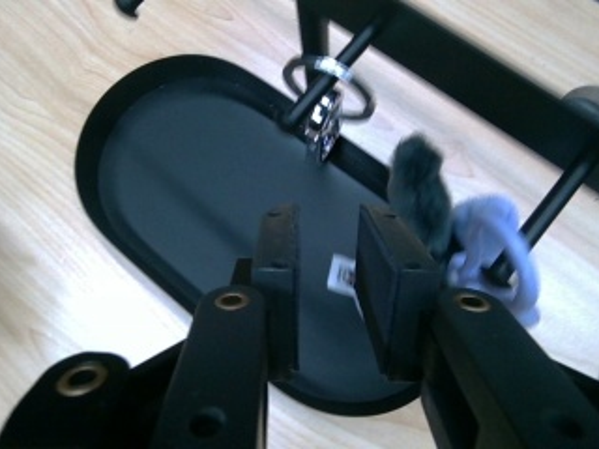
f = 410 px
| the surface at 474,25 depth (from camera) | 31.8 centimeters. |
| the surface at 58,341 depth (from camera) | 28.8 centimeters. |
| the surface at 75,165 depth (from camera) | 28.7 centimeters. |
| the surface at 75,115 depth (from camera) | 32.5 centimeters. |
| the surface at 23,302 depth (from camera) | 29.6 centimeters. |
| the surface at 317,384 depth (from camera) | 26.9 centimeters. |
